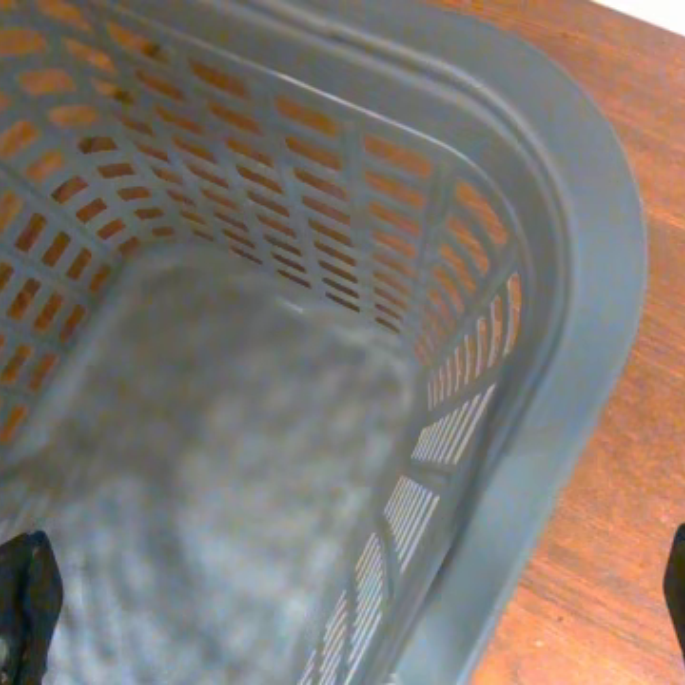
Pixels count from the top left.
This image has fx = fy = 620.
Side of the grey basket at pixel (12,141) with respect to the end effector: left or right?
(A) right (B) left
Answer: B
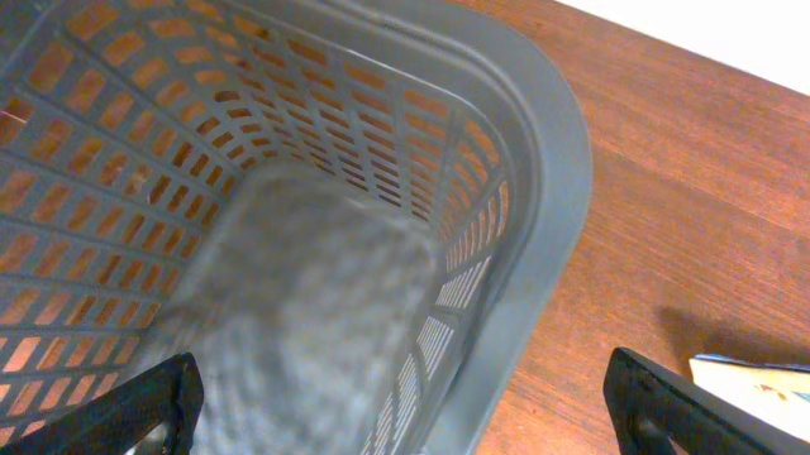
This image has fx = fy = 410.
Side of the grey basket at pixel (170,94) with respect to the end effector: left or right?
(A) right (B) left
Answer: B
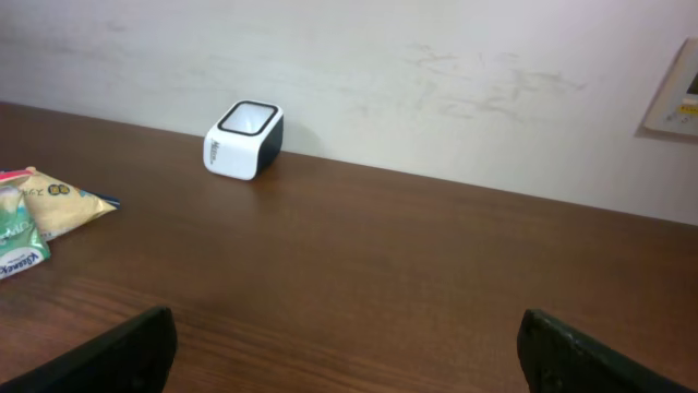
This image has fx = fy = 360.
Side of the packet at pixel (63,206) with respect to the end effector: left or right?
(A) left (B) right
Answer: A
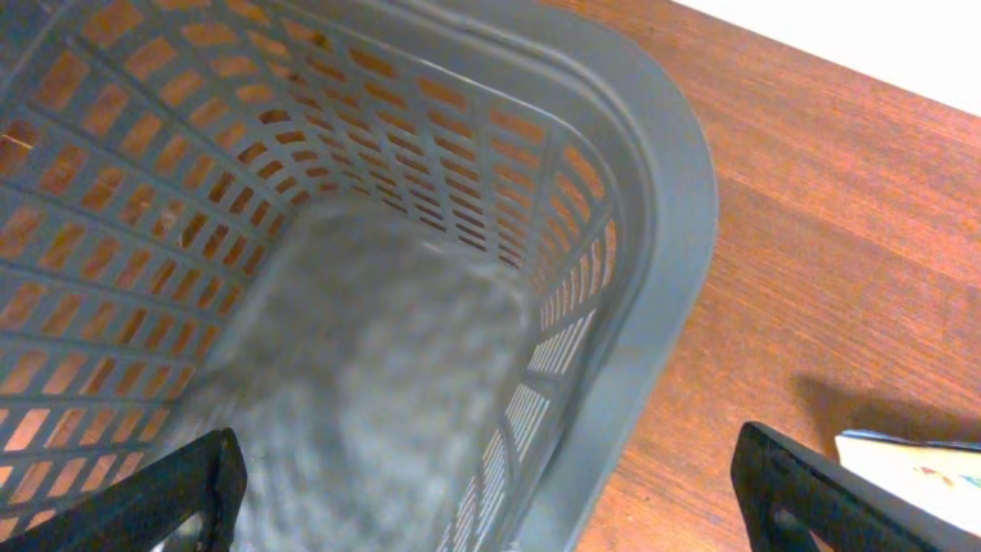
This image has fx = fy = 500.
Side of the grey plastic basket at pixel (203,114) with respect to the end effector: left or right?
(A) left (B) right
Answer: A
